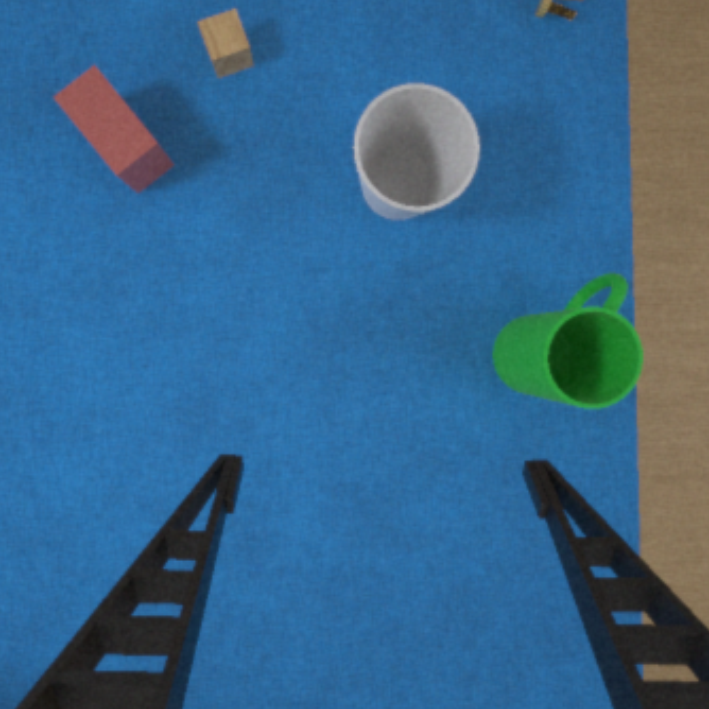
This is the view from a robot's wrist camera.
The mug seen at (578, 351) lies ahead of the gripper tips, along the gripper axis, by 11.8 inches.
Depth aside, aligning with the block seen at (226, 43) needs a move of 3.9 inches left and 2.8 inches up.
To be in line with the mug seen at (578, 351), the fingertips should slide 6.9 inches right.
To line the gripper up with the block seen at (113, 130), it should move 6.8 inches left and 0.8 inches up.
